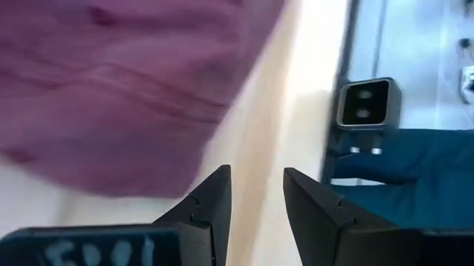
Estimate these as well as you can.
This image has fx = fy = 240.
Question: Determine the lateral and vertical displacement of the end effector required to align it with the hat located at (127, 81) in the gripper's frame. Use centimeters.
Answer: You'd move 6.7 cm to the left and 4.0 cm up.

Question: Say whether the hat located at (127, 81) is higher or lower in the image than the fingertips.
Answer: The hat located at (127, 81) is higher in the image.

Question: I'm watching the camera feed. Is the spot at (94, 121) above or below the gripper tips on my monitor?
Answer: In the frame, the spot at (94, 121) is above the gripper tips.

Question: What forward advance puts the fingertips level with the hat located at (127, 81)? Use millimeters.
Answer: About 27 mm along the axis.

